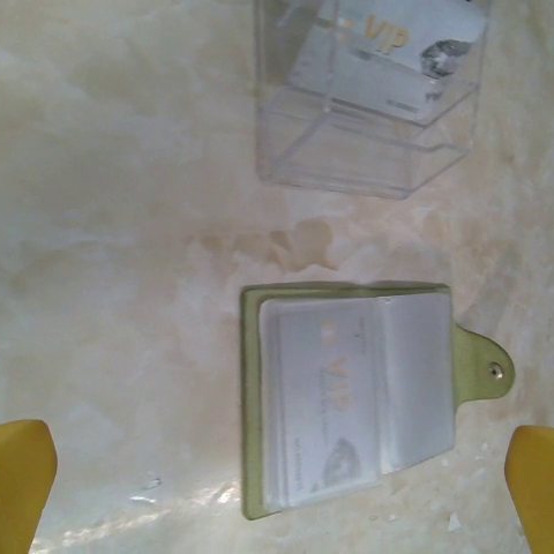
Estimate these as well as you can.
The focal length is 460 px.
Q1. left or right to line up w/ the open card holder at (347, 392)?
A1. right

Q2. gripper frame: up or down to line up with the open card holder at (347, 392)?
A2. down

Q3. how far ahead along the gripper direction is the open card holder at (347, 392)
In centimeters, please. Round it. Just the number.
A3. 11

